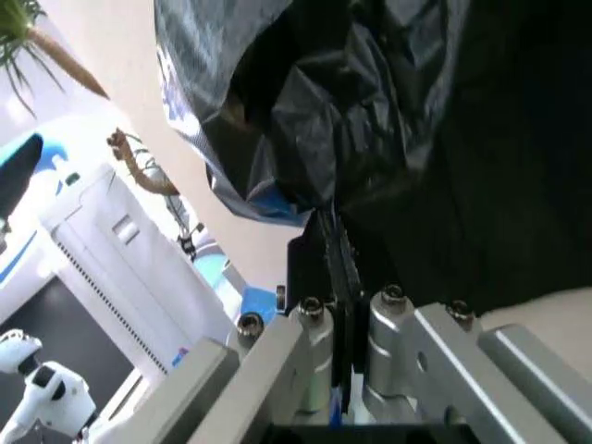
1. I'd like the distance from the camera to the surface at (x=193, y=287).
1.226m
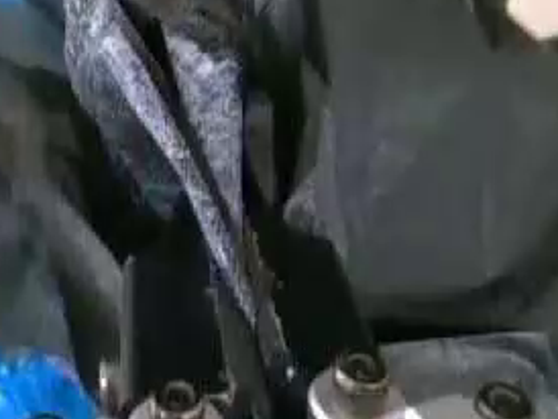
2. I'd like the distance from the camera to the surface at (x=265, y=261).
0.111m
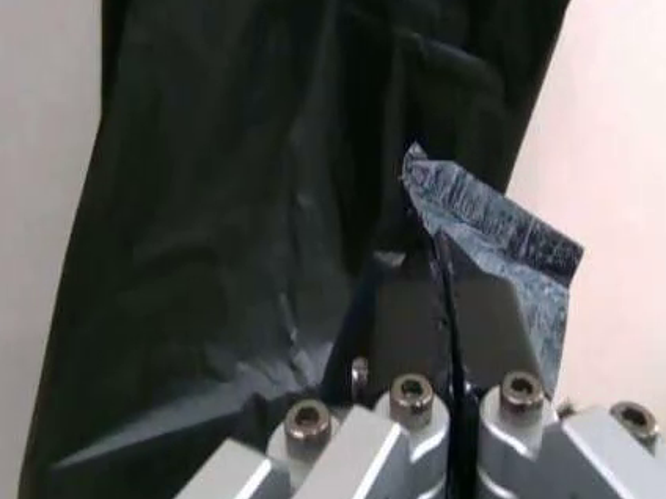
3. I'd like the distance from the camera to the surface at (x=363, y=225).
0.364m
